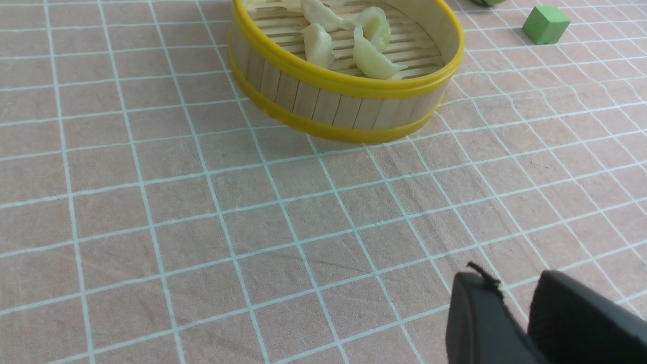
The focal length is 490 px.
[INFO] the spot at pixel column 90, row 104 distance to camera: 16.6 inches
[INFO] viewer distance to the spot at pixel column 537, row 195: 19.3 inches
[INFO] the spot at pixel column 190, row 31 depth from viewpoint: 20.4 inches
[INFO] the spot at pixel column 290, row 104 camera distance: 17.0 inches
